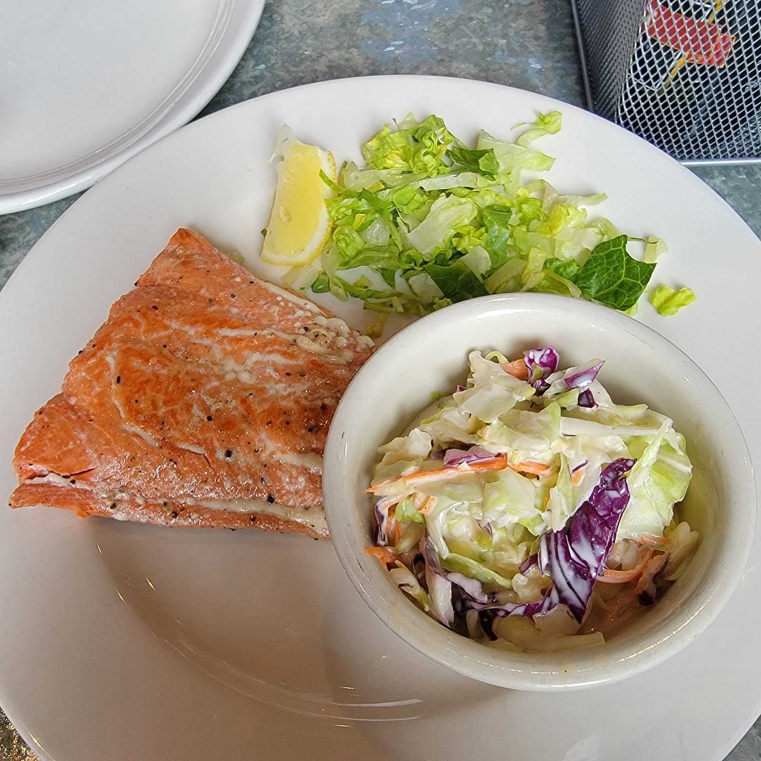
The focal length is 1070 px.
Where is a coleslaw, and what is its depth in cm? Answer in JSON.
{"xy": [532, 506], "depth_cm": 30.7}
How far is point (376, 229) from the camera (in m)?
0.415
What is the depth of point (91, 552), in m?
0.360
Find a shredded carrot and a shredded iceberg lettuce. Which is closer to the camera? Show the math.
Shredded carrot: at (447, 473), depth ≈ 31.2 cm
Shredded iceberg lettuce: at (473, 227), depth ≈ 41.2 cm
Comparison: 31.2 < 41.2
Answer: shredded carrot
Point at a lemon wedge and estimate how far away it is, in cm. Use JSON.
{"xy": [298, 202], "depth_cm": 41.0}
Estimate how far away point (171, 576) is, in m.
0.363
